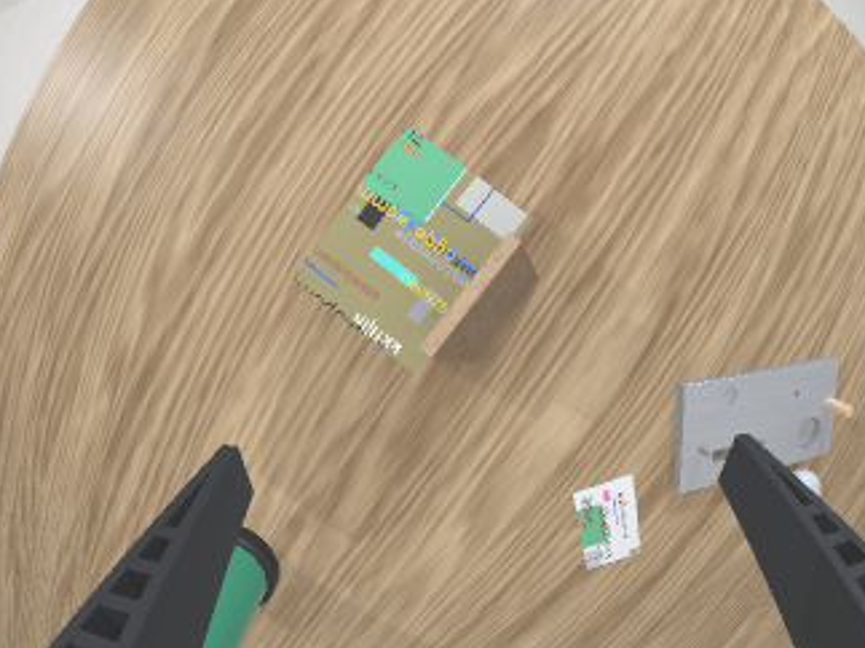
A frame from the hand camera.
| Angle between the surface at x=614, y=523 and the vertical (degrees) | 90 |
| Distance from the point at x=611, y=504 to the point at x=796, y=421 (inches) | 8 |
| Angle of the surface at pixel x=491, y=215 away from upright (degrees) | 90 |
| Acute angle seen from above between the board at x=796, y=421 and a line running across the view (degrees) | 6 |
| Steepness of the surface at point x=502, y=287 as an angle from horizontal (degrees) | 68 |
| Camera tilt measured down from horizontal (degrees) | 83 |
